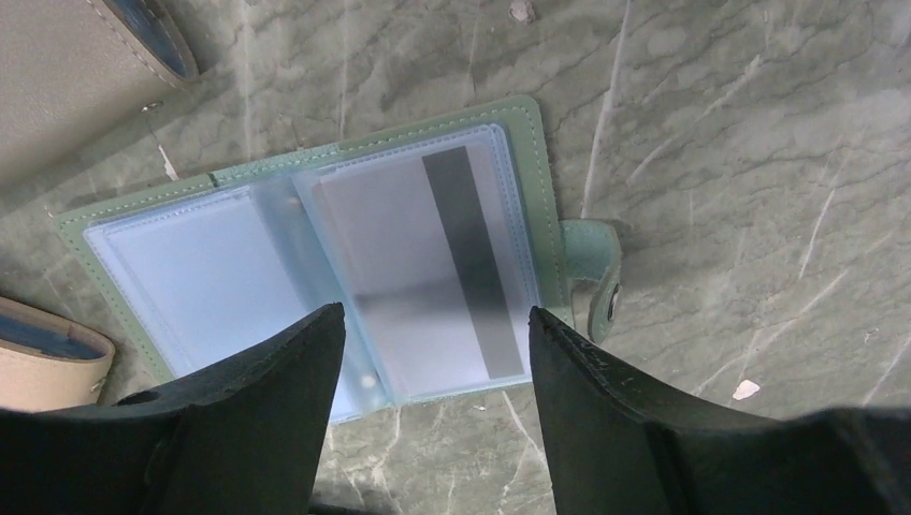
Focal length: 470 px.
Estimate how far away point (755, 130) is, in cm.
13.5
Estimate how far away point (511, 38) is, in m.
0.127
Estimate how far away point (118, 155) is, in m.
0.145
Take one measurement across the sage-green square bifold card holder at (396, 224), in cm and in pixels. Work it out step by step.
Real size ≈ 17.2 cm
Edges: (130, 336), (594, 221)
Size in the image = sqrt((594 - 130)^2 + (336 - 221)^2) = 478 px
